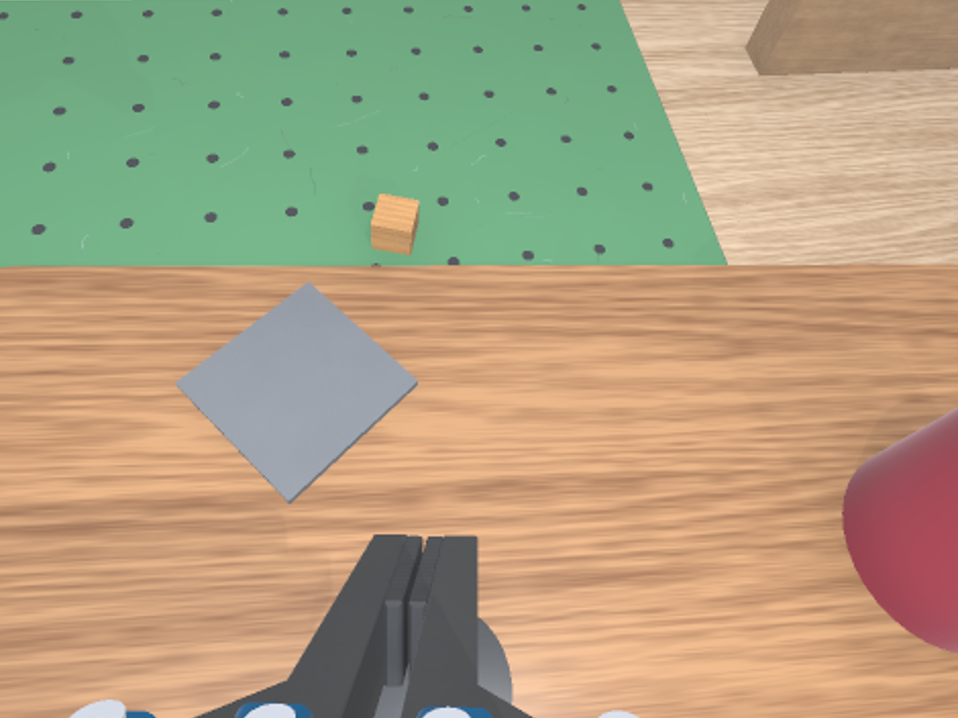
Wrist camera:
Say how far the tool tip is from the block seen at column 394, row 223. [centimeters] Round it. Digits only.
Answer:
27
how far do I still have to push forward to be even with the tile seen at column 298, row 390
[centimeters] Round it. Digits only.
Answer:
21
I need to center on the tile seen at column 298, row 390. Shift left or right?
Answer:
left
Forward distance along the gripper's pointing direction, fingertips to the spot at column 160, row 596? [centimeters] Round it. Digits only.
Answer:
16
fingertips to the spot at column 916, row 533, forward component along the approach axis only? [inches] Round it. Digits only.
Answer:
7
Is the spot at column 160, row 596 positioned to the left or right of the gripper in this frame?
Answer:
left
